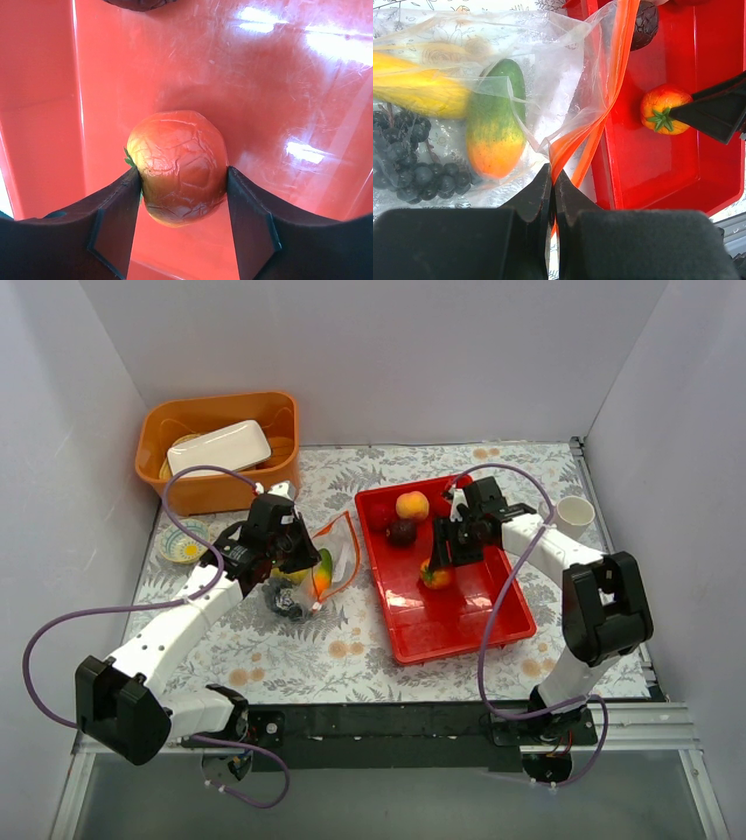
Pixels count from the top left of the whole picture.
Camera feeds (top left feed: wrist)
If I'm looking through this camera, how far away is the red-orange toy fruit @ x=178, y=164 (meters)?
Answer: 0.127 m
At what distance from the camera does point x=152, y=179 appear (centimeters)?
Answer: 13.0 cm
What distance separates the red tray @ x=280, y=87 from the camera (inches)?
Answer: 6.2 in
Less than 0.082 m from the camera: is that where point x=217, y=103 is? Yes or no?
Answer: No
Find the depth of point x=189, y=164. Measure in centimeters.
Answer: 12.7 cm
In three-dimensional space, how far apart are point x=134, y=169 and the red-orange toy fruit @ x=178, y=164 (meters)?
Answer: 0.026 m
